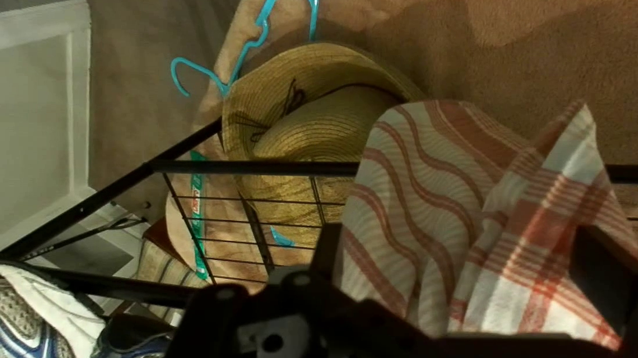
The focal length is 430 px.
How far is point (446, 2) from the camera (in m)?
0.421
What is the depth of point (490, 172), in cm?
29.0
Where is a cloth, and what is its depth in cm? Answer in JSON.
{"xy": [473, 198], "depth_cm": 26.3}
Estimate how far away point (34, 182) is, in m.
1.891
